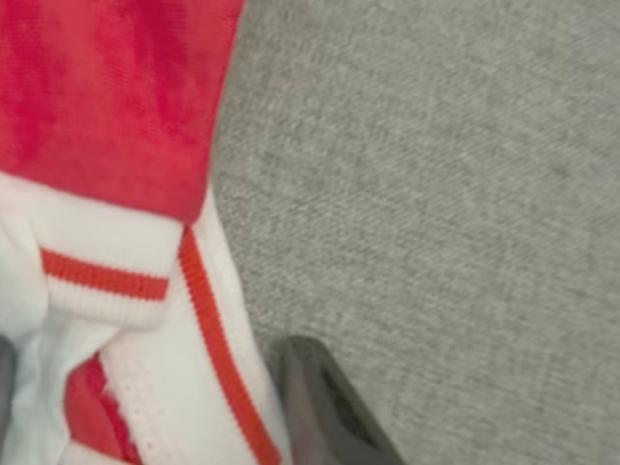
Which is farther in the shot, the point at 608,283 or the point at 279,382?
the point at 608,283

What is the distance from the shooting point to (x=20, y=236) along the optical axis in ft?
0.282

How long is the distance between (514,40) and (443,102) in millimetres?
19

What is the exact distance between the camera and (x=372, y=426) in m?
0.086

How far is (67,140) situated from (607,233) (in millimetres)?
93

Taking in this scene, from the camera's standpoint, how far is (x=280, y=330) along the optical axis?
103 millimetres

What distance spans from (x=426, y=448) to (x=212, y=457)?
0.113 ft

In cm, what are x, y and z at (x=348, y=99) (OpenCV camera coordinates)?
(0.6, -2.2, 11.7)

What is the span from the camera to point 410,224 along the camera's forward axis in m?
0.116

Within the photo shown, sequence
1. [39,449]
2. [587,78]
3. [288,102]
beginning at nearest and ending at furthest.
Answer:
[39,449] < [288,102] < [587,78]

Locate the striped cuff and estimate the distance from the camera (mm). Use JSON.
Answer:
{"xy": [189, 430], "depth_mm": 94}

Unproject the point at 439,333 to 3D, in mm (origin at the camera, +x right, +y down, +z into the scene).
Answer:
(20, 16, 113)

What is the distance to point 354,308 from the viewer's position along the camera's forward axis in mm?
109

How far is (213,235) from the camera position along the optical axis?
101 mm

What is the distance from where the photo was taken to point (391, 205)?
11.5cm

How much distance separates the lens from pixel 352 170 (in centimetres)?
11.4

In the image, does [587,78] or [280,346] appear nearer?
[280,346]

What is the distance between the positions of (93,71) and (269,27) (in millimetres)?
34
